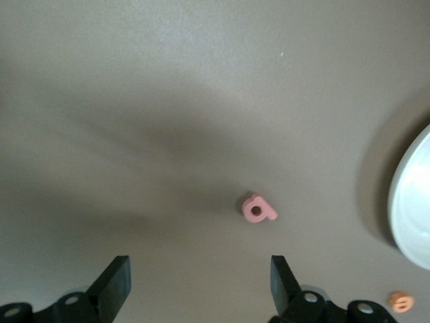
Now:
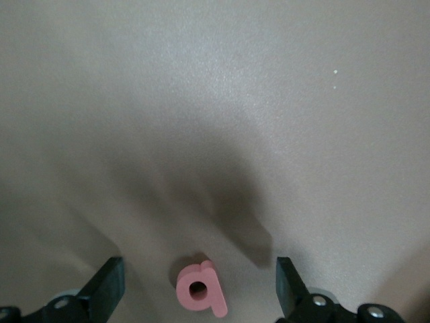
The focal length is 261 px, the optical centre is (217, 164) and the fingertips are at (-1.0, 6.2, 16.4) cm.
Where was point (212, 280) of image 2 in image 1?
[262, 202]
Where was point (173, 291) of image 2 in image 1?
[241, 218]
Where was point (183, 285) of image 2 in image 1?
[247, 212]
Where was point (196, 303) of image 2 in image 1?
[258, 217]
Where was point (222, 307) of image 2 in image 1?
[273, 214]
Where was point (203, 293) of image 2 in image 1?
[260, 210]
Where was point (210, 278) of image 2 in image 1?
[260, 202]
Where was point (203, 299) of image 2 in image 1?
[261, 214]
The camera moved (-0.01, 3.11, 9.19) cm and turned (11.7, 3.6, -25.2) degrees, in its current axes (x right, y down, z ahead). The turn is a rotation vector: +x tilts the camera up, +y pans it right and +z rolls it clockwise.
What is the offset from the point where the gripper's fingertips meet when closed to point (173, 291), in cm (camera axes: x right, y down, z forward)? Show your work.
In image 1: (241, 218)
Lens distortion: small, but the shift is too small to rely on once the turn is undone
Depth ≈ 15.4 cm
Right of the camera = (x - centre x) × depth / focal length = (173 - 217) × 15.4 / 261 = -2.6 cm
Down from the camera = (y - centre y) × depth / focal length = (291 - 164) × 15.4 / 261 = 7.5 cm
From the fingertips = (right, down, depth) - fingertips = (-2.6, 7.5, 15.4) - (-1.0, 6.2, 16.4) = (-1.6, 1.3, -1.0) cm
Between the fingers? maybe
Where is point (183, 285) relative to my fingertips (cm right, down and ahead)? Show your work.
In image 1: (247, 212)
Lens distortion: small
Without the rotation = (247, 212) rotated by (-11.7, -3.6, 25.2) degrees = (196, 273)
Shift in x = 196 - 183 = 13 px
Pixels from centre = 196 - 217 = -21 px
Depth = (focal length × move right - pixels from centre × move ahead) / shift = (261 × (-0.01) - (-21) × 9.19) / 13 = (-2.61 - (-192.99)) / 13 = 190.38 / 13 = 14.6 cm
Right of the camera = (x - centre x) × depth / focal length = (183 - 217) × 14.6 / 261 = -1.9 cm
Down from the camera = (y - centre y) × depth / focal length = (285 - 164) × 14.6 / 261 = 6.8 cm
From the fingertips = (right, down, depth) - fingertips = (-1.9, 6.8, 14.6) - (-1.0, 6.2, 16.4) = (-0.9, 0.6, -1.8) cm
Between the fingers? yes
